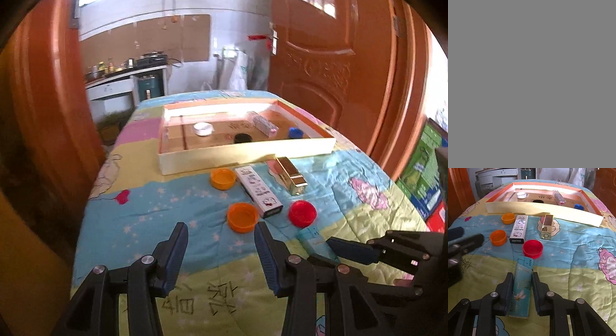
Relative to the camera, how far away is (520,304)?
0.10 m

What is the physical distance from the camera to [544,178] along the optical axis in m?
1.61

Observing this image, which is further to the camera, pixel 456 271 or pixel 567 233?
pixel 567 233

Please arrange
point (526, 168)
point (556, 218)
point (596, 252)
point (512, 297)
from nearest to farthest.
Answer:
point (512, 297) < point (596, 252) < point (556, 218) < point (526, 168)

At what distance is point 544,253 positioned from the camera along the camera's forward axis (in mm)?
153

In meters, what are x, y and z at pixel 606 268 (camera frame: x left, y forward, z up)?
(-0.131, 0.134, -0.029)

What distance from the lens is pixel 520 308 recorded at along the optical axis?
0.314 ft

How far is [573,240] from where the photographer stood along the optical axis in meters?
0.17

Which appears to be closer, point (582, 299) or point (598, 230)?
point (582, 299)

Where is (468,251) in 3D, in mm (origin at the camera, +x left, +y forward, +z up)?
(72, 96, 0)

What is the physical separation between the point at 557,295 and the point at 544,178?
7.169 ft

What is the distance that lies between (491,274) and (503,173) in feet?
6.08

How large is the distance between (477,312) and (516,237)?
0.414 ft

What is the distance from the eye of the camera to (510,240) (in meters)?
0.17

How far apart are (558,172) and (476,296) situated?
223.4 centimetres

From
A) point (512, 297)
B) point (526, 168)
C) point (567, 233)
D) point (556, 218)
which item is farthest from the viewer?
point (526, 168)

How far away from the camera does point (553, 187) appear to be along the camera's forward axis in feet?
1.10

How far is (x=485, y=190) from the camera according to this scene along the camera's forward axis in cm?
160.9

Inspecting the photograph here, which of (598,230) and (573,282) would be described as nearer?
(573,282)

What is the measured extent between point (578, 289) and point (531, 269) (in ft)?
0.23

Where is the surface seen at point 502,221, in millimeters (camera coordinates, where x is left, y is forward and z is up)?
(64, 201, 68)

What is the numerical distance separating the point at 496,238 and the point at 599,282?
184mm

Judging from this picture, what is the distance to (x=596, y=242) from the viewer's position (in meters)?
0.17
